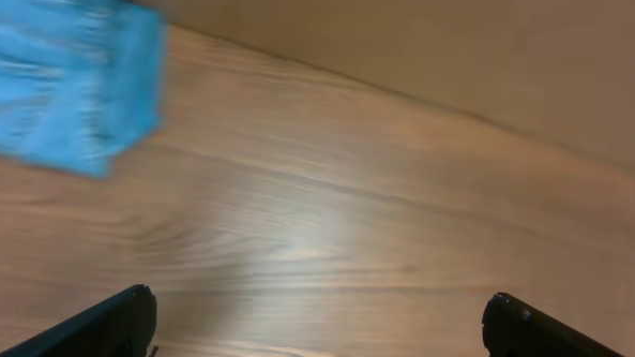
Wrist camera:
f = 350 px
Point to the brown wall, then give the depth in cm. 462,53, 42 centimeters
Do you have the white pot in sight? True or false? false
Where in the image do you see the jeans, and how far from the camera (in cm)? 59,83, 37 centimeters
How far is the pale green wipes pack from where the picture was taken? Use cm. not in this picture
